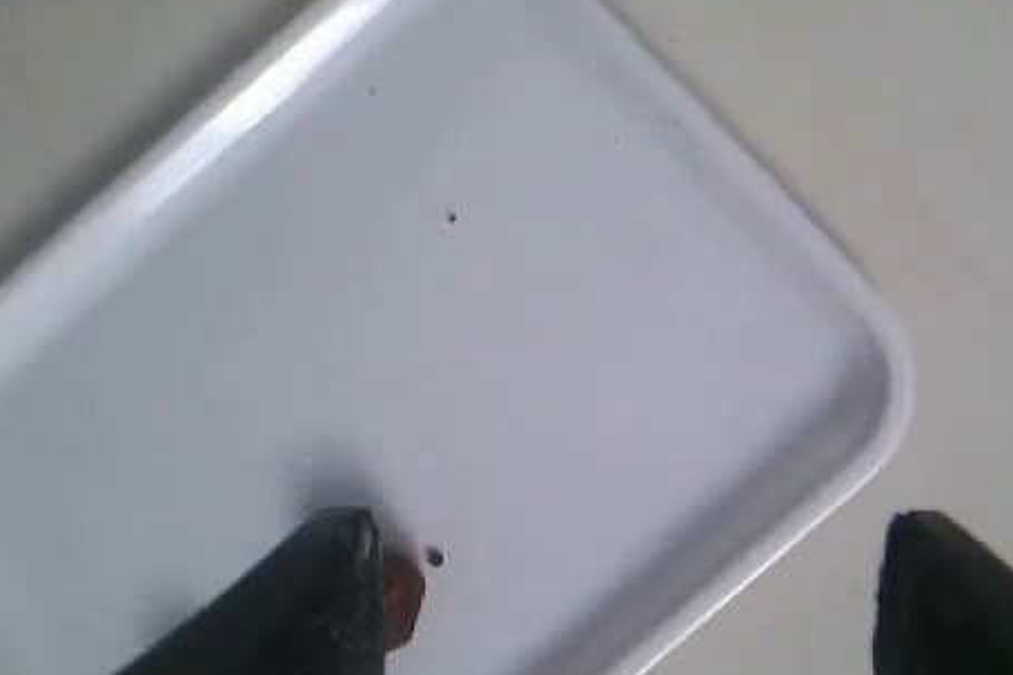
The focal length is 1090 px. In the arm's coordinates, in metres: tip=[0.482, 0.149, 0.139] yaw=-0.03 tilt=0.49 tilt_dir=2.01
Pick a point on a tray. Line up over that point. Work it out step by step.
Tray: at (586, 350)
Going straight down, the gripper lands at: (760, 460)
Gap right in the picture ≈ -0.045 m
Gap up in the picture ≈ 0.028 m
Picture right, in the arm's axes = (cos(yaw), sin(yaw)) = (cos(-0.03), sin(-0.03)) = (1.000, -0.030)
Picture up, in the arm's axes = (-sin(yaw), cos(yaw)) = (0.030, 1.000)
Move = gap right · picture right + gap up · picture up = -0.045 · (1.000, -0.030) + 0.028 · (0.030, 1.000) = (-0.044, 0.029) m
New position = tip + move = (0.482, 0.149) + (-0.044, 0.029) = (0.438, 0.178) m
Distance to move = √((-0.044)² + 0.029²) = 0.053 m
Lined up before moving (within 0.02 m)? 0.053 ≥ 0.02, so no
